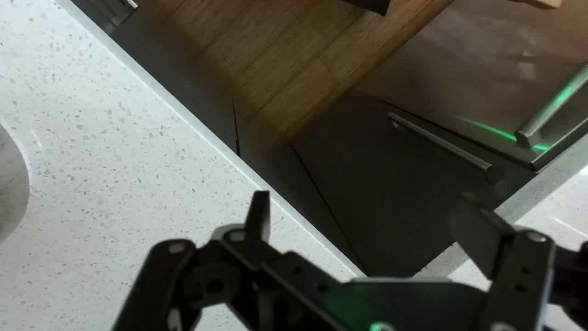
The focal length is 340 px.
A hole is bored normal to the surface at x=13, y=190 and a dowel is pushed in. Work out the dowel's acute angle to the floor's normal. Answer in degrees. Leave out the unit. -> 4
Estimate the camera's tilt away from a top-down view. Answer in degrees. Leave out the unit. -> 24
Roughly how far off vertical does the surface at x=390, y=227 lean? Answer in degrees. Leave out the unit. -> 2
